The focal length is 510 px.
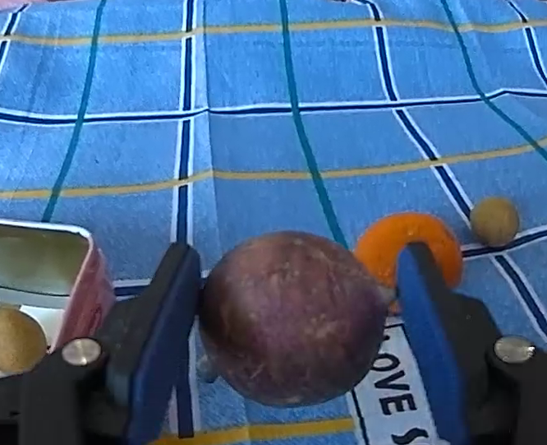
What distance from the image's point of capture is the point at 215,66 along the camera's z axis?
1.177ft

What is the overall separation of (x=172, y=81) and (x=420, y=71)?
0.641 ft

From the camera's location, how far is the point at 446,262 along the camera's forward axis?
7.81 inches

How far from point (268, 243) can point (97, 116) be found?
0.26 m

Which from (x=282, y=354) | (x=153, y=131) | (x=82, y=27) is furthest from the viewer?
(x=82, y=27)

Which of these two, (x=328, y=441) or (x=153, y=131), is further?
(x=153, y=131)

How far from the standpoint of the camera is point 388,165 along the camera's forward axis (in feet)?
0.98

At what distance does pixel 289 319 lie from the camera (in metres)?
0.11

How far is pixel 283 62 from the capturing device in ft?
1.21

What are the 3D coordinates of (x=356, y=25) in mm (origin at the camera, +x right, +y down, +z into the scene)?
(67, -158, 379)

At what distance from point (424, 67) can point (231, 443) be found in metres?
0.33

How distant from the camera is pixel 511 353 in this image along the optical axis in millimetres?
77

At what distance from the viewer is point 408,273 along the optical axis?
4.36 inches

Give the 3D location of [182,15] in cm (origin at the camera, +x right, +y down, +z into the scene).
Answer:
(-7.5, -16.4, 37.6)

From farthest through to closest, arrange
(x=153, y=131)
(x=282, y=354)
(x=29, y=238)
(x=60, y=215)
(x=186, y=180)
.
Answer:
(x=153, y=131) > (x=186, y=180) > (x=60, y=215) > (x=29, y=238) > (x=282, y=354)

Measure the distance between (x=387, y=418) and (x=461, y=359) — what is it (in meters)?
0.10

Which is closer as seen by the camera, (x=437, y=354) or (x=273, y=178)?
(x=437, y=354)

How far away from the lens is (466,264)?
0.23 m

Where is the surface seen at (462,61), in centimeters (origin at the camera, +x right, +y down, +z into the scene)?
(16.0, -13.2, 38.6)

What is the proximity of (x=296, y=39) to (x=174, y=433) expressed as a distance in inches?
12.08

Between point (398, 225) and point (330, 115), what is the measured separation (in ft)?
0.53

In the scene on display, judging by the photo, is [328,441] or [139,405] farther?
[328,441]

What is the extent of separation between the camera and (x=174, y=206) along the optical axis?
0.870 ft
